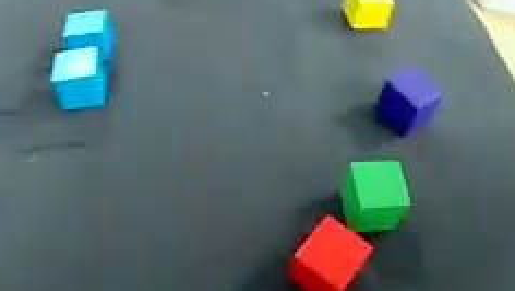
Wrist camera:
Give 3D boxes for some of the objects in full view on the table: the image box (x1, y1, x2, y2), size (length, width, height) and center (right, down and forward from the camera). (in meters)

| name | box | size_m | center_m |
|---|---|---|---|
| purple cube | [375, 68, 441, 136] | [0.034, 0.034, 0.031] | [0.102, -0.028, 0.303] |
| blue cube | [50, 46, 109, 112] | [0.034, 0.031, 0.030] | [-0.120, -0.046, 0.301] |

